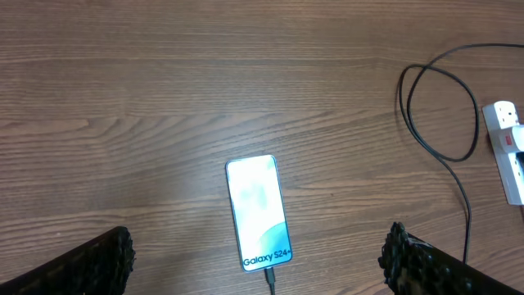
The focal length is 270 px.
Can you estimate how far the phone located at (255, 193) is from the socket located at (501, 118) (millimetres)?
523 mm
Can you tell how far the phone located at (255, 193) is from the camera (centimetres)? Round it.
39 cm
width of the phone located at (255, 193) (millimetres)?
74 mm
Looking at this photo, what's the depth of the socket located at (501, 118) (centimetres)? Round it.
53 cm
